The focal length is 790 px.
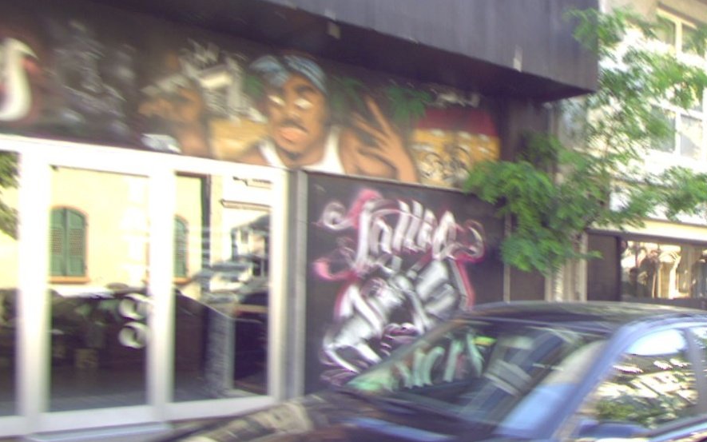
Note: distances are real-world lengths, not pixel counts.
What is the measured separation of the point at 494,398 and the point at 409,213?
3942 mm

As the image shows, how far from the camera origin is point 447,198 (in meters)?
8.56

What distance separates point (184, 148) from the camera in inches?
284

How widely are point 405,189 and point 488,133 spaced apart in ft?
5.03

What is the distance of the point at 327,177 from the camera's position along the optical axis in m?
7.79

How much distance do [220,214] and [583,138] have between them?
6613mm

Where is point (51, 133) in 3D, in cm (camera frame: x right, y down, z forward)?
(-232, -64, 660)

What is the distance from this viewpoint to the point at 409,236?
829 centimetres

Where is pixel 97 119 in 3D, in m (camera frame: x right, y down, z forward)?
(-2.02, -0.77, 6.79)

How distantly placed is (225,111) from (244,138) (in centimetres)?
28

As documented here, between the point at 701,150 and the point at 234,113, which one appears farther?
the point at 701,150

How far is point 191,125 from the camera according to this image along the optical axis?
23.8 feet

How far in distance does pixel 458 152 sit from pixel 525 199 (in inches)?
37.3

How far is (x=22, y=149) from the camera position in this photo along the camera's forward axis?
6460mm

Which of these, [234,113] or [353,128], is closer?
[234,113]

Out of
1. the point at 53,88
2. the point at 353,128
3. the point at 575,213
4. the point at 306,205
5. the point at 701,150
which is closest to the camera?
the point at 53,88

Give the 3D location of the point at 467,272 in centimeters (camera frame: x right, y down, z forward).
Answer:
(127, 55, 869)

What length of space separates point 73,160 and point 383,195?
2.91 metres

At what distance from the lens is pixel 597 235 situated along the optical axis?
1031 centimetres

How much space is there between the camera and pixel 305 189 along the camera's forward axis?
25.1 feet

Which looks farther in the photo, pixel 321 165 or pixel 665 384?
pixel 321 165

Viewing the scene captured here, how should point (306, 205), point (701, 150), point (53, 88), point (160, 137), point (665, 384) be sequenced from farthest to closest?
1. point (701, 150)
2. point (306, 205)
3. point (160, 137)
4. point (53, 88)
5. point (665, 384)

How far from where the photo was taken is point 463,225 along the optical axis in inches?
343
